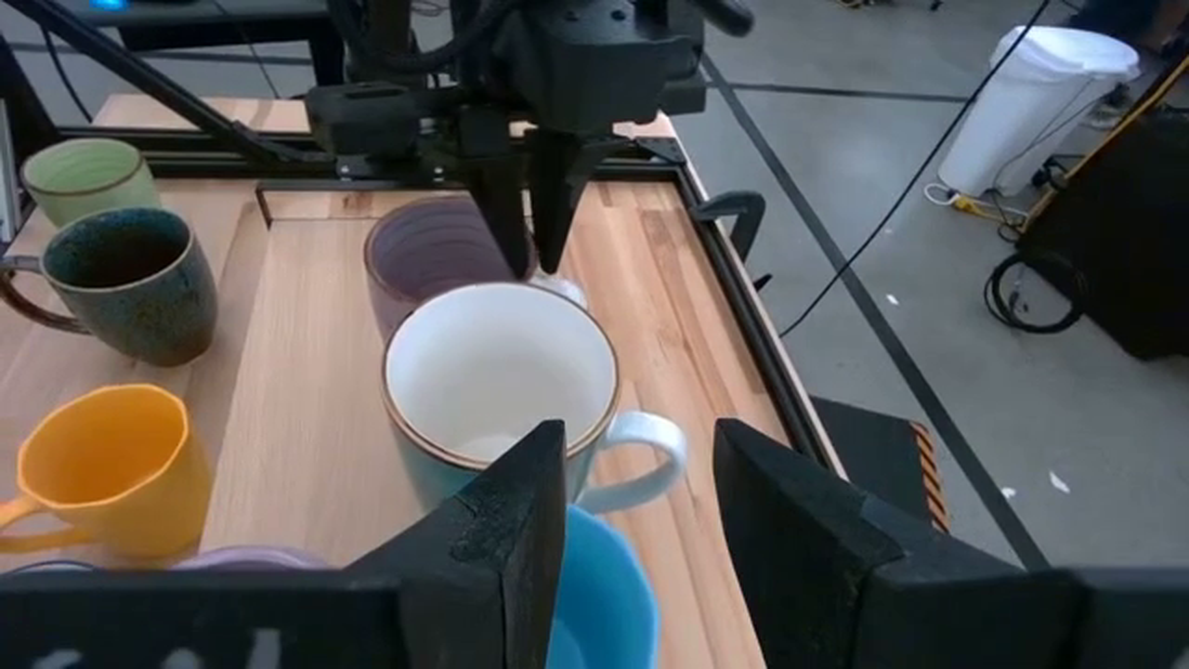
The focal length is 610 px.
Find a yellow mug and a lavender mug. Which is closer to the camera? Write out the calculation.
Yellow mug: at (114, 471), depth ≈ 42.3 cm
Lavender mug: at (431, 249), depth ≈ 32.5 cm
Depths: 32.5 < 42.3
Closer to the camera: lavender mug
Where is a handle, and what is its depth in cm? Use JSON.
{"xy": [638, 428], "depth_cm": 25.4}
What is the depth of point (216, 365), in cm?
53.1
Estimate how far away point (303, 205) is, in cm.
68.9
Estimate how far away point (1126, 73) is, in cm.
212.2
